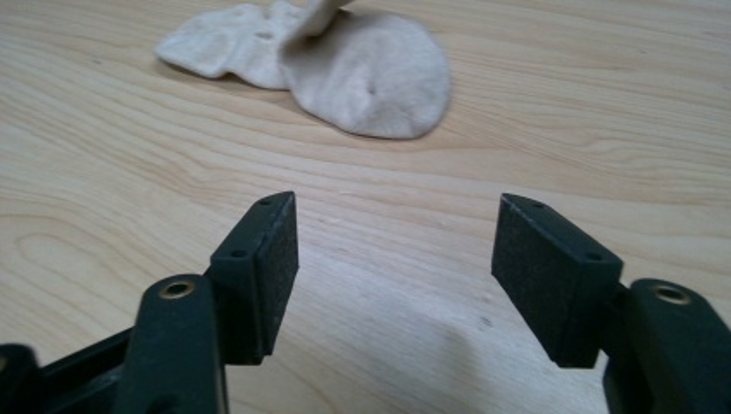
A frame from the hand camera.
<question>For this image, is the cloth at pixel (362,73) less than 90 millimetres away from the camera?</question>
<answer>No.</answer>
<question>For this image, is pixel (654,283) less than 100 millimetres away from the camera?</question>
<answer>Yes.</answer>
<question>For this image, is pixel (573,35) less than 100 millimetres away from the camera?</question>
<answer>No.</answer>
<question>For this image, is pixel (602,69) less than 500 millimetres away from the camera?</question>
<answer>Yes.</answer>
<question>For this image, is pixel (662,292) less than 40 millimetres away from the camera?</question>
<answer>No.</answer>
